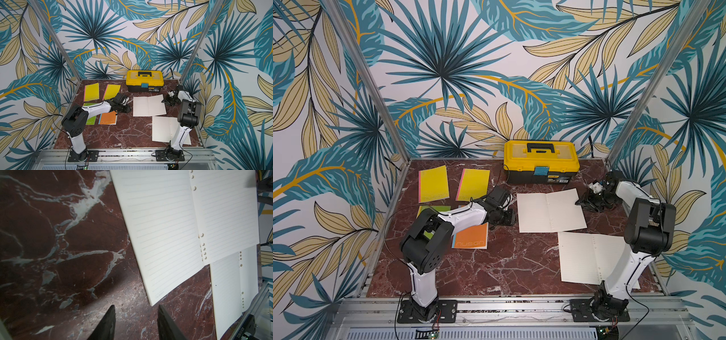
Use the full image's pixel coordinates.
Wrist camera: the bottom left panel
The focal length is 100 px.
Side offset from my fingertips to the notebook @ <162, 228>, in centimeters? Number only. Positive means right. +4.3
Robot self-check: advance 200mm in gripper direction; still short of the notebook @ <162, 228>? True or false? False
